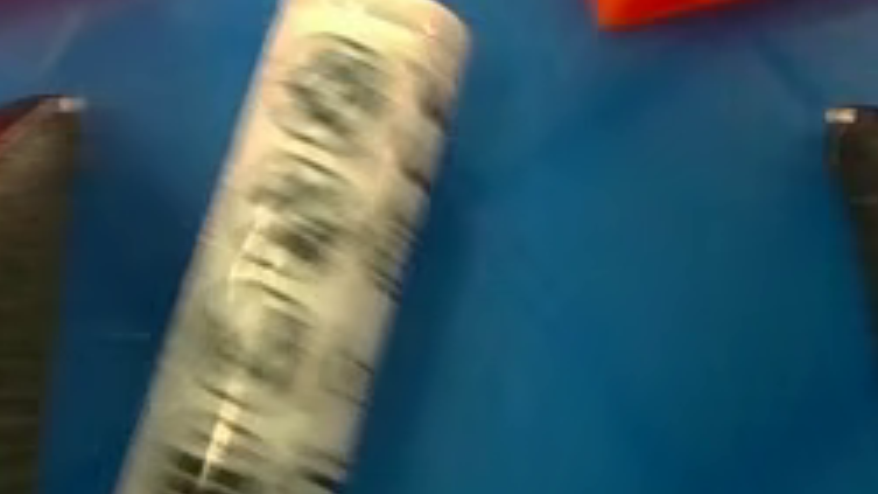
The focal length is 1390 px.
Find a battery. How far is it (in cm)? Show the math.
Location: (236, 471)
Edge pixels: (175, 309), (373, 368)
Apparent size = √((373 − 175)² + (368 − 309)²) = 207 px
Physical size ≈ 1.4 cm
Distance from the camera = focal length × physical size / apparent size = 1390 × 1.4 / 207 = 9.4 cm
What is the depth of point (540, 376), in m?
0.101
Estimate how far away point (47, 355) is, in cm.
8.7
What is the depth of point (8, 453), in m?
0.076
